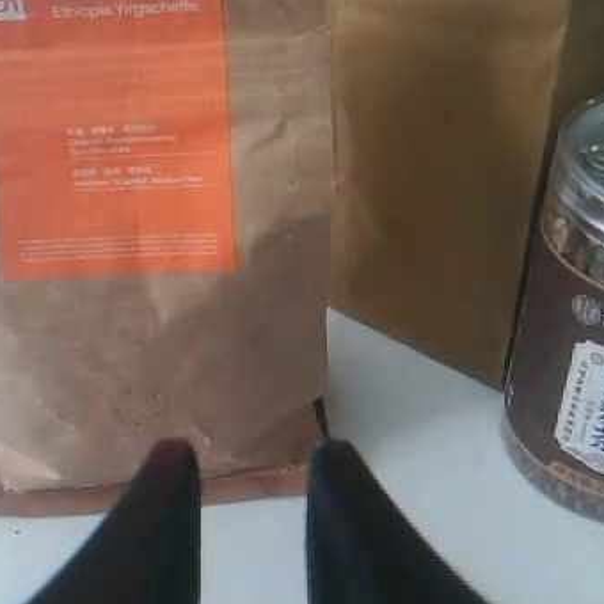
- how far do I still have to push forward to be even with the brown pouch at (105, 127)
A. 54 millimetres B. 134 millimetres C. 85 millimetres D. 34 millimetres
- B
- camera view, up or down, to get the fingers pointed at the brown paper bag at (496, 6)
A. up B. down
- A
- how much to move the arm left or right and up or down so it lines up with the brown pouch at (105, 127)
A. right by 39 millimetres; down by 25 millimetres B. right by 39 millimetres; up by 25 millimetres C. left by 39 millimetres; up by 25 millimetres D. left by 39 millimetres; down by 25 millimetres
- C
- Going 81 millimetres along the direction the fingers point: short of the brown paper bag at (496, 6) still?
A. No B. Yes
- B
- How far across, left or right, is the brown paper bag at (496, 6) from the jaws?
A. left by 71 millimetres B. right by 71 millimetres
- B
